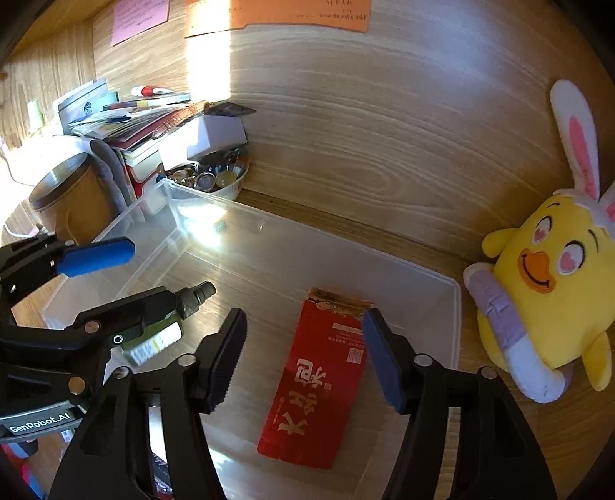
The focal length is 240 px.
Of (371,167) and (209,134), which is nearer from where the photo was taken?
(209,134)

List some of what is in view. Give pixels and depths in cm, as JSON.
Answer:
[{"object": "red paper packet", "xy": [318, 388], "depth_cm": 14.5}]

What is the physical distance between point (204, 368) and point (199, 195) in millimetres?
145

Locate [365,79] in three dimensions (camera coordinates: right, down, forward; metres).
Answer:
(0.056, -0.157, 0.165)

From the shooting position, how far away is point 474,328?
0.192m

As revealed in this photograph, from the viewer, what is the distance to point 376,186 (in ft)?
0.791

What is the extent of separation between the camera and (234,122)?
221 millimetres

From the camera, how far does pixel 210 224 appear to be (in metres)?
0.196

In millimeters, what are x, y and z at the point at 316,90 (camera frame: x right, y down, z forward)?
(13, -157, 189)

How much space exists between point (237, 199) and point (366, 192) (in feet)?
0.521

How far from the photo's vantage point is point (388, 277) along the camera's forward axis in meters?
0.156

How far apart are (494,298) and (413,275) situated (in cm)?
7.6

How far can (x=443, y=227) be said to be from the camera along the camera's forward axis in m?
0.241

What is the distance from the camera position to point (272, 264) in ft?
0.646

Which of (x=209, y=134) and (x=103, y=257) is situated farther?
(x=209, y=134)

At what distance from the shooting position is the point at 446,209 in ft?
0.738

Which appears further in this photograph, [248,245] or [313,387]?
[248,245]

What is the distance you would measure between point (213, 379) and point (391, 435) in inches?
5.88
